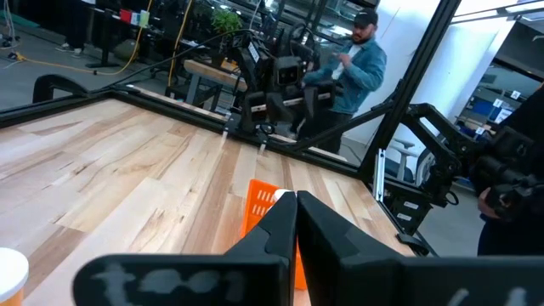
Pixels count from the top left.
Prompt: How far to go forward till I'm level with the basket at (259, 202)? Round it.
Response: Approximately 28 centimetres

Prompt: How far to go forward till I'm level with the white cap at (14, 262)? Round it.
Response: Approximately 5 centimetres

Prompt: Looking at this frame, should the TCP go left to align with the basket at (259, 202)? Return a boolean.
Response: True

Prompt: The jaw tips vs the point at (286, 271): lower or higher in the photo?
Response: Higher

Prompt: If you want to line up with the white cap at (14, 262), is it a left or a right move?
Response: Left

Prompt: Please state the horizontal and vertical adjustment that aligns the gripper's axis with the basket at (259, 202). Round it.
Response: 3 centimetres left; 16 centimetres down

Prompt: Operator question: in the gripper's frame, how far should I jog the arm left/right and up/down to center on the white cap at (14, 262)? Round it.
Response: 18 centimetres left; 7 centimetres down

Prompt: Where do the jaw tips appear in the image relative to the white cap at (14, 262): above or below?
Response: Above

